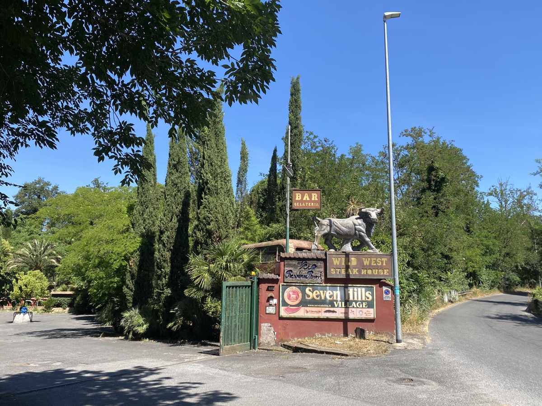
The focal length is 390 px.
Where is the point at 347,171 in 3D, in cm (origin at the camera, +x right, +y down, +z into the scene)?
(581, -243, 2998)

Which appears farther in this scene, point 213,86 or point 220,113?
point 220,113

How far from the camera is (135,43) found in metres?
5.77

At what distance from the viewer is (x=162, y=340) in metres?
16.5

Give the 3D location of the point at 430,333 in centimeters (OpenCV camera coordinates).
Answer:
(561, 460, 1380)

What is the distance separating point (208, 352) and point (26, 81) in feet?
29.4

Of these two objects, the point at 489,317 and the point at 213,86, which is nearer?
the point at 213,86

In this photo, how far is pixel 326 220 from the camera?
42.1ft

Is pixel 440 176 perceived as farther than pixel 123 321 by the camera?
Yes

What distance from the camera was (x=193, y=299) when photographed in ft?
47.0

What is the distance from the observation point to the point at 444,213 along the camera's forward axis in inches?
1253

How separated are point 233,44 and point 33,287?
37790mm

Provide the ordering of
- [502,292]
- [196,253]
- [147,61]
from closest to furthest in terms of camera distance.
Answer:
[147,61], [196,253], [502,292]

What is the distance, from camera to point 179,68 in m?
6.30

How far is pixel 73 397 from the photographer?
22.0 ft

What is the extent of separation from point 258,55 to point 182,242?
13251mm

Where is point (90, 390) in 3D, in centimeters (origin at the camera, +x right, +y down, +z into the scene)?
(-328, 342, 713)

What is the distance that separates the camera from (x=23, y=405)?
6297mm

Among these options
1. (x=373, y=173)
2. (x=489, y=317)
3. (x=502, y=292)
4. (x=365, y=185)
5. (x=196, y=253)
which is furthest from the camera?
(x=502, y=292)

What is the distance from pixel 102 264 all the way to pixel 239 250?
978 centimetres

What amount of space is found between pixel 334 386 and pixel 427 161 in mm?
33875

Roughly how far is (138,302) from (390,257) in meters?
12.7

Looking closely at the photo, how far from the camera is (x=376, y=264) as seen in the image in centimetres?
1233
